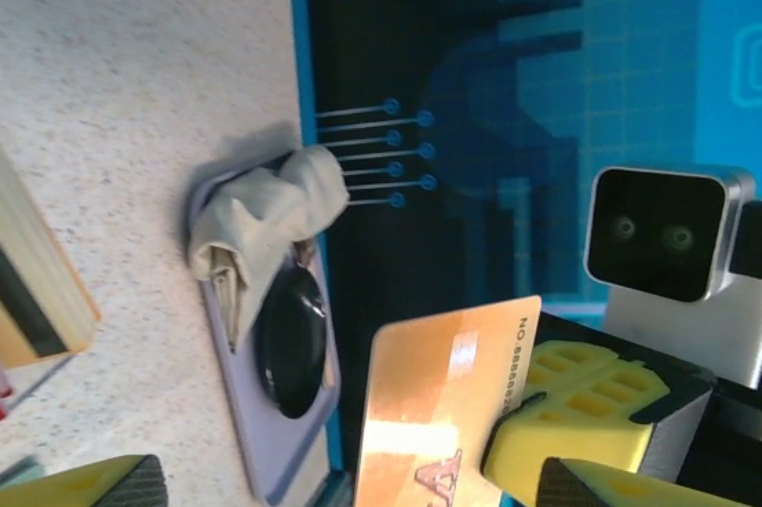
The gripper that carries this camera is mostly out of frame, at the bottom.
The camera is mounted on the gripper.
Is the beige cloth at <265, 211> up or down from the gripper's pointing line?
down

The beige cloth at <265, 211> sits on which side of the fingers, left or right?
left

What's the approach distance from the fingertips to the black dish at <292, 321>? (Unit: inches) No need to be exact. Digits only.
16

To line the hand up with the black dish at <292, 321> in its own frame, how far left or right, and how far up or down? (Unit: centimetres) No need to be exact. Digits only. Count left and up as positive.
(+6, -20)

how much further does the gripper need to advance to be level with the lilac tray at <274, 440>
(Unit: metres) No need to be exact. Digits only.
0.32

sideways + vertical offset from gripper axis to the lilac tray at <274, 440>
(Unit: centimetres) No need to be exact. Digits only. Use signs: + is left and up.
(+7, -29)

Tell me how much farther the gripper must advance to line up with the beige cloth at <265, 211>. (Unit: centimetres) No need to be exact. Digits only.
34

